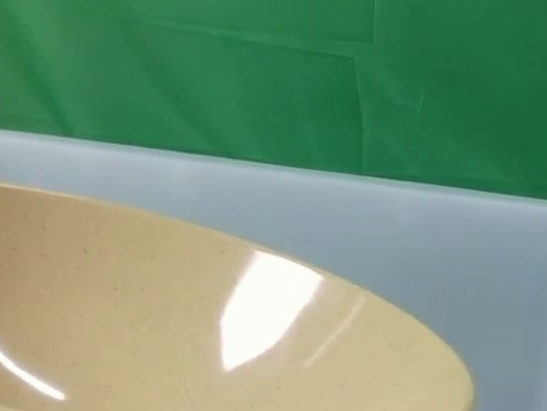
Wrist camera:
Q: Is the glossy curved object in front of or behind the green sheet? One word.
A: Front
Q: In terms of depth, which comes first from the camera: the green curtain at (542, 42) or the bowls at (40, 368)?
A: bowls
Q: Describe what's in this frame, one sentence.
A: A close-up of a shiny, speckled tan bowl-like object on a pale bluish-white surface, with a creased green sheet behind it.
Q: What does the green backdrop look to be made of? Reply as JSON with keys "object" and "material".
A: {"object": "green backdrop", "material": "fabric or thin plastic sheet"}
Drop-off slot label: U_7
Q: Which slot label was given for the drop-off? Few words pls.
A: Slot U_7
